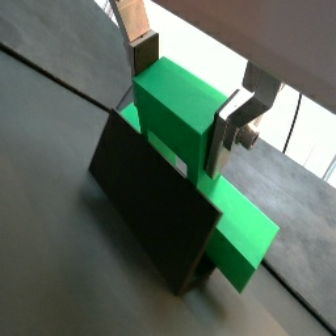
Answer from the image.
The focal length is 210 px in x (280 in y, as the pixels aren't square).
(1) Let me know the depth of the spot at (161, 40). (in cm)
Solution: 76 centimetres
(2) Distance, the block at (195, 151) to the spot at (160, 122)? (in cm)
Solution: 3 centimetres
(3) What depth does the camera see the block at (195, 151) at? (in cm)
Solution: 12 centimetres
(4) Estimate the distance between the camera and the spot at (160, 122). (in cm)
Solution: 14 centimetres
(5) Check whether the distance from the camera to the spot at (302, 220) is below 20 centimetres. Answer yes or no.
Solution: No
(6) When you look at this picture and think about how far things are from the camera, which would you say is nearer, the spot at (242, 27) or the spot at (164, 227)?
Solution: The spot at (242, 27)
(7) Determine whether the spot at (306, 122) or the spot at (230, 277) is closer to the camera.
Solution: The spot at (230, 277)
